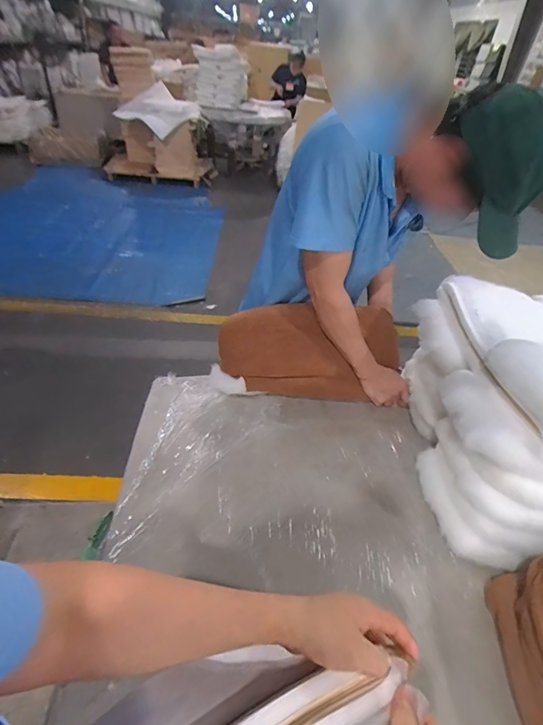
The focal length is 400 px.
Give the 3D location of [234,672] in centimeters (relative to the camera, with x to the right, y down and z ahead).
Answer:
(-3.9, 33.2, 42.4)

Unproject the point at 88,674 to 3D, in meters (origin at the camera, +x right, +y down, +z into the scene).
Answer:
(-0.162, 0.277, 0.351)

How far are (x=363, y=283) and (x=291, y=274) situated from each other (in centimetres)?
17.5

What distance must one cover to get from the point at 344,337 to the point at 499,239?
351 mm

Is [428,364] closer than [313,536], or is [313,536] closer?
[313,536]

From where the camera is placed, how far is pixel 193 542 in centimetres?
68.4

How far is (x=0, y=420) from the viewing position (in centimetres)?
176.7

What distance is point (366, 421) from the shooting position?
0.951 m

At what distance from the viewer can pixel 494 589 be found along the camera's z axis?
65.9 cm

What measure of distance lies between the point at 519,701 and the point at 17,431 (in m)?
1.960

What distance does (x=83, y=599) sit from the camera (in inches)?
13.95

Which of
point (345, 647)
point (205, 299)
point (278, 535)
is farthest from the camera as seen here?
point (205, 299)

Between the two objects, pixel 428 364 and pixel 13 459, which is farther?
pixel 13 459

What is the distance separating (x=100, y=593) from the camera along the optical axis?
0.365 metres

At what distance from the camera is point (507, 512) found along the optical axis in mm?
643

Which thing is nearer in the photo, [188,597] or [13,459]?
[188,597]

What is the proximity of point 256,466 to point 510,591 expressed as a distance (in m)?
0.489

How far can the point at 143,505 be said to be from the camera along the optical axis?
0.739 meters

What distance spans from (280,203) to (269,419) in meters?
0.477

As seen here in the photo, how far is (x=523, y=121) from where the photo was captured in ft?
1.816

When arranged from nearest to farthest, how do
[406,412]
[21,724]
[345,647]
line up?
[345,647], [21,724], [406,412]

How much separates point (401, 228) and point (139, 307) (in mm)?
2189

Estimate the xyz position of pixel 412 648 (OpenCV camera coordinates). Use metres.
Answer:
(0.160, 0.324, 0.449)
